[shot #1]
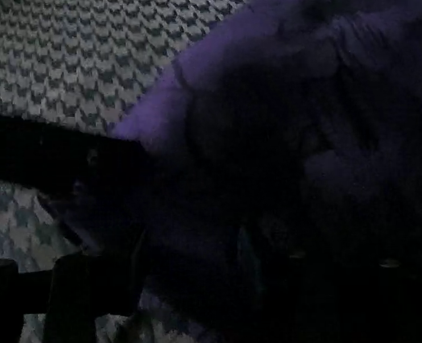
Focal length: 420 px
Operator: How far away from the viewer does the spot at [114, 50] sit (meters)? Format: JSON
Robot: {"value_m": 0.359}
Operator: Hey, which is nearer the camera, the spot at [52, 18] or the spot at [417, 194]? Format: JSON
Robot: {"value": "spot at [417, 194]"}
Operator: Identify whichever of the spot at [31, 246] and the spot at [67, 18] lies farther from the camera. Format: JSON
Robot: {"value": "spot at [67, 18]"}
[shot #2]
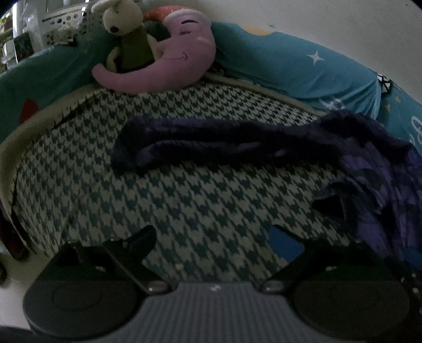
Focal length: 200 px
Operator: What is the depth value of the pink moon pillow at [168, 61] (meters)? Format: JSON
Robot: {"value_m": 0.354}
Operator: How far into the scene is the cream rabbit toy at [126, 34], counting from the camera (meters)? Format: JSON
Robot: {"value_m": 0.359}
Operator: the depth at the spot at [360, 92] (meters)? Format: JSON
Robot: {"value_m": 0.358}
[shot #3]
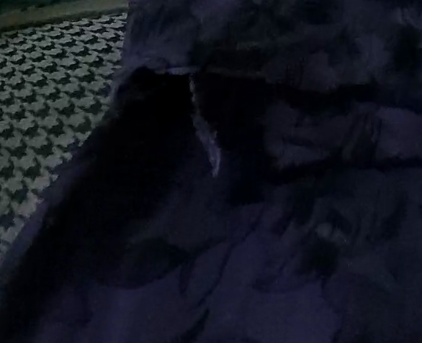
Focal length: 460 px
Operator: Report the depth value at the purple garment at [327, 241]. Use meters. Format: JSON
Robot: {"value_m": 0.224}
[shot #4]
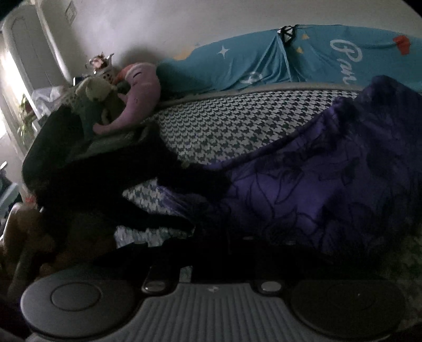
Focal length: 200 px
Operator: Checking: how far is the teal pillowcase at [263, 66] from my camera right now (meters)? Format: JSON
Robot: {"value_m": 0.463}
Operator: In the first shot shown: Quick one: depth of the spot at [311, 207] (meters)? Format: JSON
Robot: {"value_m": 0.177}
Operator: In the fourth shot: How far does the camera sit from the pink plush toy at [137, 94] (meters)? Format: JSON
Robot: {"value_m": 0.579}
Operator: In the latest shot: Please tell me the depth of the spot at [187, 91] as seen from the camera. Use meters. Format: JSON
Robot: {"value_m": 0.648}
